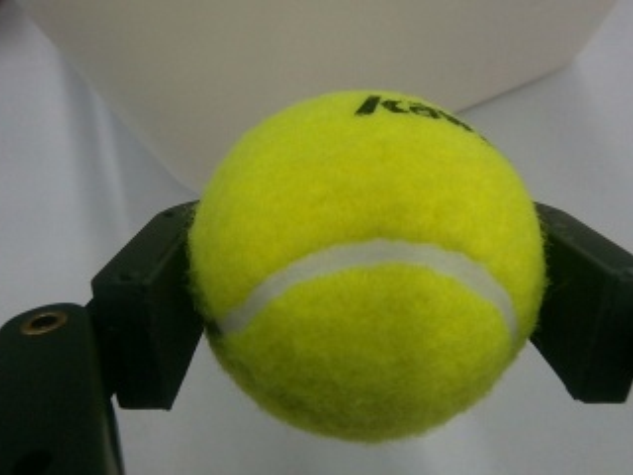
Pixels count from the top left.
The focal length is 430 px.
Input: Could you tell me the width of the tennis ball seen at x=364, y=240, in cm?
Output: 5.8 cm
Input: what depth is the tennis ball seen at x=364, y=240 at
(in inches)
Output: Estimated at 2.5 in.
